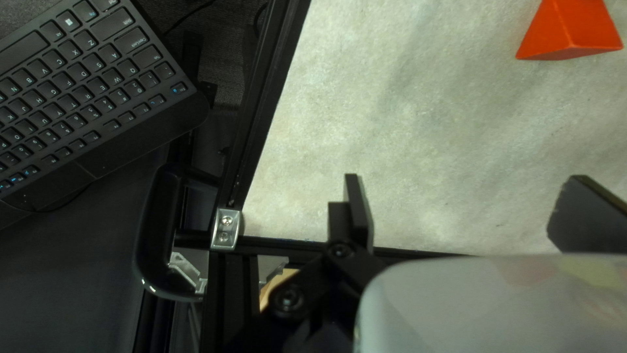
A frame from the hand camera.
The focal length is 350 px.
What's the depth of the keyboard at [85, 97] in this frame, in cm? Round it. I'd estimate 36 cm.
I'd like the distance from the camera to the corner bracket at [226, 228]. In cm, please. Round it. Roughly 28 cm from the viewpoint.
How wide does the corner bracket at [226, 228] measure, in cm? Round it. Maybe 2 cm.
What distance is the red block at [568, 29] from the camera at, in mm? Maybe 202 mm.
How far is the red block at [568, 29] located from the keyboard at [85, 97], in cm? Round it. About 42 cm apart.
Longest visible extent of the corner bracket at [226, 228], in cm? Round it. Around 3 cm, longest side.
